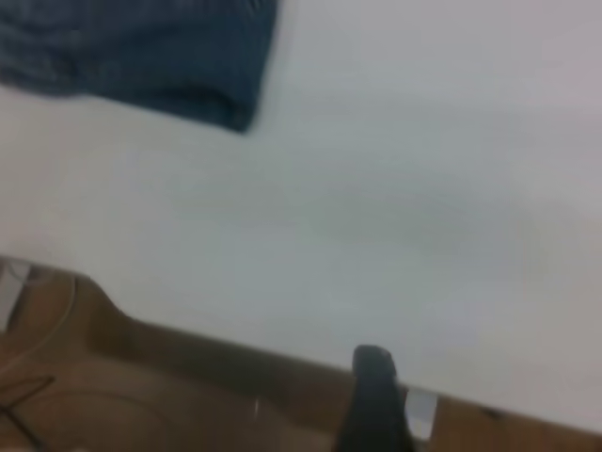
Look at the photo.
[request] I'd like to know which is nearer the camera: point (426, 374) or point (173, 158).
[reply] Point (426, 374).
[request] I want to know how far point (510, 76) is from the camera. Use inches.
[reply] 19.7 inches.
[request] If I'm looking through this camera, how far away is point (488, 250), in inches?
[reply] 17.9 inches.
